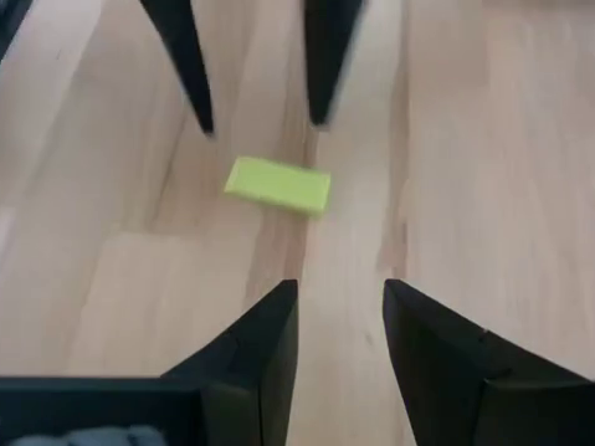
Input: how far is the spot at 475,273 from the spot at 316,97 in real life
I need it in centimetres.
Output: 10.7 cm.
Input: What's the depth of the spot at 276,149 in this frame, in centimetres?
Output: 20.8 cm.
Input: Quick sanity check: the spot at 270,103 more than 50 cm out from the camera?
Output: No.
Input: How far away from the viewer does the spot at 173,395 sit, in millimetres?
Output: 35 mm.
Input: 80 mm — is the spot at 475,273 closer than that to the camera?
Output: No.
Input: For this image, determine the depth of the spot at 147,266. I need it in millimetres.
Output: 184 mm.
